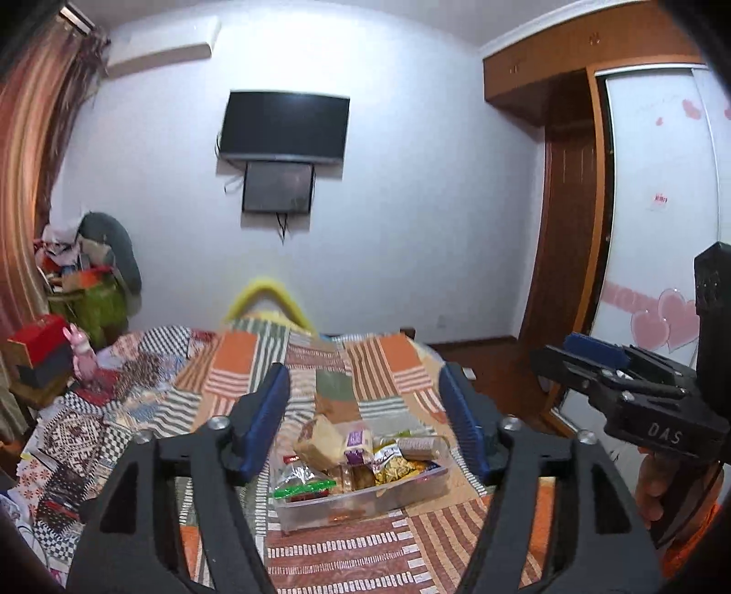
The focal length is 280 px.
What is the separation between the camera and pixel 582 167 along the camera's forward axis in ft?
4.887

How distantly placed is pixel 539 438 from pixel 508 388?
1.918 metres

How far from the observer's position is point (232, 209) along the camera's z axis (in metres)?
1.430

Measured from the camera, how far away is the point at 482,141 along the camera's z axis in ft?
5.711

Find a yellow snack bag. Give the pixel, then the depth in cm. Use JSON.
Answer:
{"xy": [395, 466], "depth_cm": 33.2}

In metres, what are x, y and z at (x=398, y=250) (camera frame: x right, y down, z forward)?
(0.207, -0.293, 1.796)

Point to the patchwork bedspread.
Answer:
[366,553]

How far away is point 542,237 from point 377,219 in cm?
143.5

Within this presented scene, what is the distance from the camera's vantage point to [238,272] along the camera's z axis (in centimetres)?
154.0

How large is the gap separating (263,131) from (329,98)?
1.411ft

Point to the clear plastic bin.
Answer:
(361, 495)

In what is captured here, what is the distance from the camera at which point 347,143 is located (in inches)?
59.37

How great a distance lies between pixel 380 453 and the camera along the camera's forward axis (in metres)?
0.354

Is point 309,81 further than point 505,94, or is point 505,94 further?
point 505,94

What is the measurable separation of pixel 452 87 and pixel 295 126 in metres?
1.187

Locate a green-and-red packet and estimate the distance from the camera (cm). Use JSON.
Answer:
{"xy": [301, 489], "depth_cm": 27.9}

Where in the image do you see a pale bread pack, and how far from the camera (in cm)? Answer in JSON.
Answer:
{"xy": [322, 440], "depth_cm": 34.0}

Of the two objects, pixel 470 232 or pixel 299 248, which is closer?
pixel 299 248

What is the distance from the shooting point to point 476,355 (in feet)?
6.942

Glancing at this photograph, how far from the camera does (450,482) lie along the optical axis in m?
0.366

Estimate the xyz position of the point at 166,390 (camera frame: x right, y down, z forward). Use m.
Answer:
(-0.642, 0.305, 0.693)

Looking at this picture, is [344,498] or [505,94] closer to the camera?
[344,498]
